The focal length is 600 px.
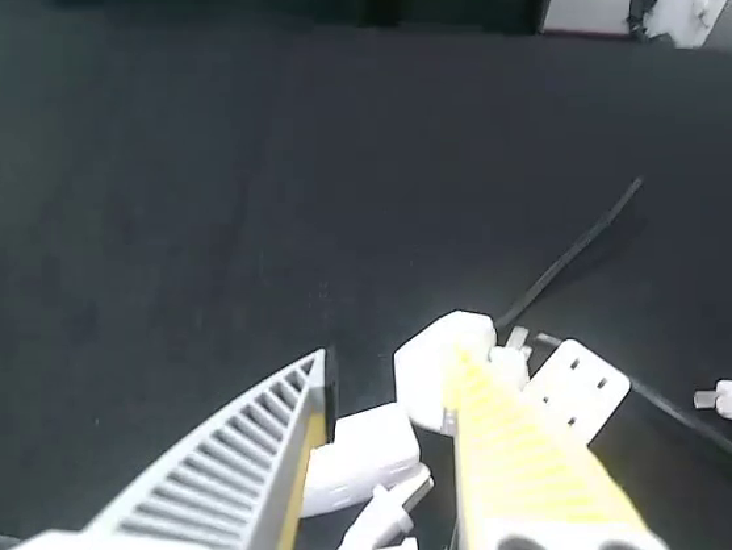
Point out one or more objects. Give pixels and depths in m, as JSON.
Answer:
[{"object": "white plug", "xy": [362, 455], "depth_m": 0.203}]

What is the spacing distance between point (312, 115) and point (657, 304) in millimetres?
211

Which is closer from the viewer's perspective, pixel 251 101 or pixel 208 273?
pixel 208 273

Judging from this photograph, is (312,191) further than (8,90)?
No

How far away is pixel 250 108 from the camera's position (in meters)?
0.351

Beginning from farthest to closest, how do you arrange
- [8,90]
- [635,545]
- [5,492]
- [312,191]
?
[8,90] > [312,191] > [5,492] > [635,545]

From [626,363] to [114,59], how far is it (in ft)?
1.112

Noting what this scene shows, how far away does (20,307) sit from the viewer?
26.3 centimetres

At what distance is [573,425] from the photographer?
0.730 ft

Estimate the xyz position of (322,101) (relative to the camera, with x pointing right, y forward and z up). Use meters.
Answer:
(-0.026, 0.358, 0.104)

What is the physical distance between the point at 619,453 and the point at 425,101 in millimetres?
225

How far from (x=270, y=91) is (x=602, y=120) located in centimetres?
20.2

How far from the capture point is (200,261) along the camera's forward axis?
0.282 meters

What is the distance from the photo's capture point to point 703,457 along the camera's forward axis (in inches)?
9.32

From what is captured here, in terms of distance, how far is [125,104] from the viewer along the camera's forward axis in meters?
0.347

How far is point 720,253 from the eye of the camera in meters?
0.300

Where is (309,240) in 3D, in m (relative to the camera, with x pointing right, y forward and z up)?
(-0.028, 0.293, 0.017)

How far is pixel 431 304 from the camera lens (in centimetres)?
27.3
